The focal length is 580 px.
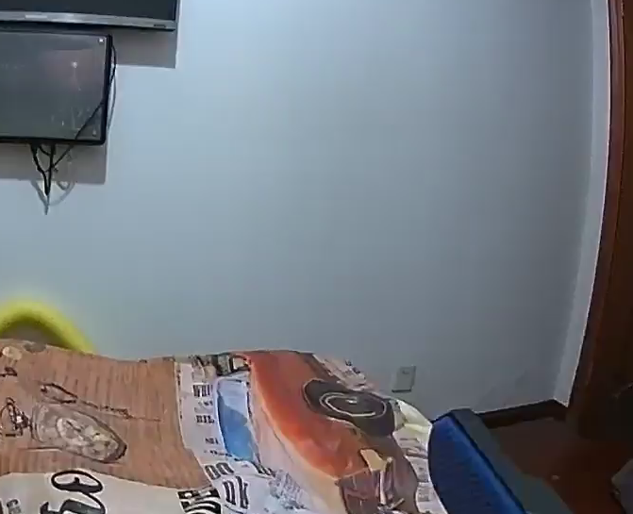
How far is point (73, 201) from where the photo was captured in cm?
144.1

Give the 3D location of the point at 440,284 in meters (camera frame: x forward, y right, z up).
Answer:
(1.990, 0.433, -0.094)

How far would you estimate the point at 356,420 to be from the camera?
88.9cm

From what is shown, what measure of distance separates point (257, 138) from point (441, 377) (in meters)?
1.099

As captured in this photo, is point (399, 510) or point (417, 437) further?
point (417, 437)

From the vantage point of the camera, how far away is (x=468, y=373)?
2.134 meters

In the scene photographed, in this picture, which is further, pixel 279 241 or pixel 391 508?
pixel 279 241

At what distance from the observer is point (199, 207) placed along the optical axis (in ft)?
5.222

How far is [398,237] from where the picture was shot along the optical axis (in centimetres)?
188.2

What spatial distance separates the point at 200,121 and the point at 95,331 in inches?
25.93

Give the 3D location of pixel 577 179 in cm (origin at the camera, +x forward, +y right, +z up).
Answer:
(222.2, 109.9, 30.6)

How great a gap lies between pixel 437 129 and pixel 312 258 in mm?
610

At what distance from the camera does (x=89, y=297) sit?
59.02 inches

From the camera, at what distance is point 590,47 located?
7.124ft

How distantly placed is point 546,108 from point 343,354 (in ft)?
4.000

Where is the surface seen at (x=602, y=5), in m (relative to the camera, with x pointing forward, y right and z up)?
(2.106, 1.282, 1.034)

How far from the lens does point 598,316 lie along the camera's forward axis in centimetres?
218.9

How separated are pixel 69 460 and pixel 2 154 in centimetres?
105.2

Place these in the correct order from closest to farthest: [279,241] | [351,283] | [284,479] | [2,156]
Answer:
1. [284,479]
2. [2,156]
3. [279,241]
4. [351,283]

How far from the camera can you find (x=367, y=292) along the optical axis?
1.869 m

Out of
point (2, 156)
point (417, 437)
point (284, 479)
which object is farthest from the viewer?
point (2, 156)

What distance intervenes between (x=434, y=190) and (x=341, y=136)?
393 mm

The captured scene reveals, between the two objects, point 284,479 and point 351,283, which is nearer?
point 284,479
